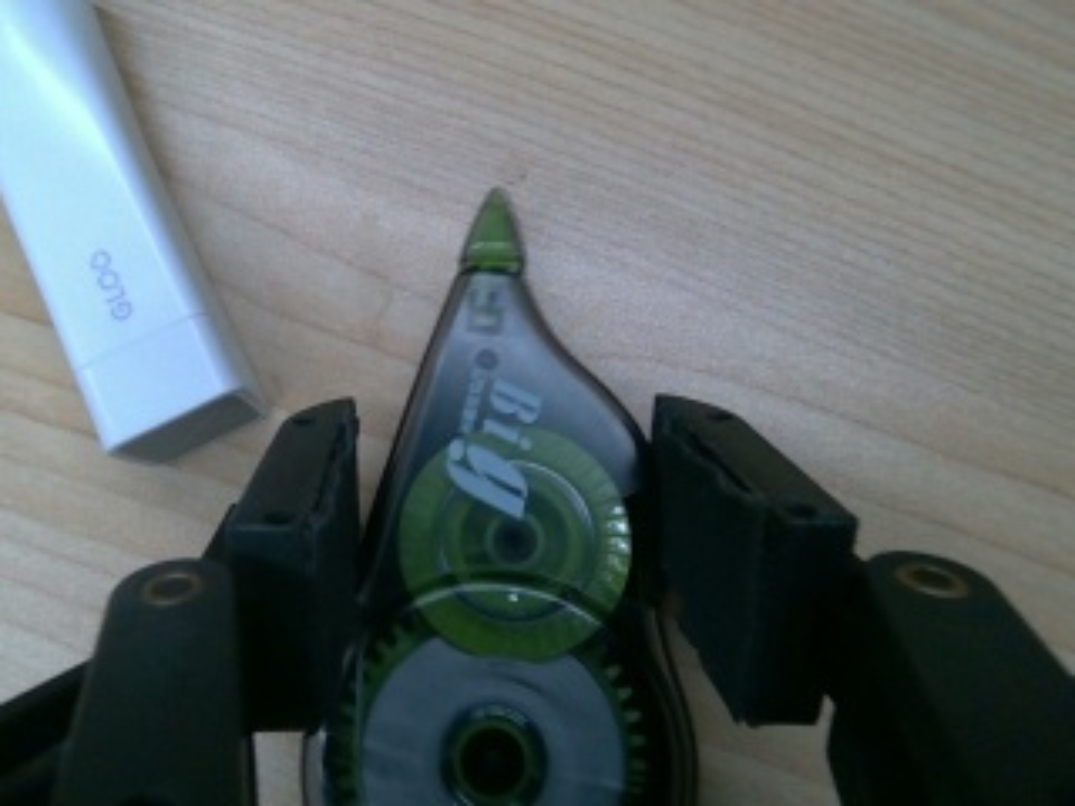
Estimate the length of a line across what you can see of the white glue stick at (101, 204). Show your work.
Actual span ≈ 2.1 cm
Opposite edges: (18, 240), (160, 180)
Span in the image = √((160 - 18)² + (240 - 180)²) = 154 px
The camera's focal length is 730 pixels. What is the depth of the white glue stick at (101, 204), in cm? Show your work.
Depth = focal length · actual span / span in the image = 730 · 2.1 / 154 = 10.0 cm
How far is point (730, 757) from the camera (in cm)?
10.5
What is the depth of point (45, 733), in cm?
6.3
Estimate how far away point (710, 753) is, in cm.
10.6
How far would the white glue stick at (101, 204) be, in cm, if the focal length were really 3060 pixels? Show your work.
Depth = focal length · actual span / span in the image = 3060 · 2.1 / 154 = 41.7 cm
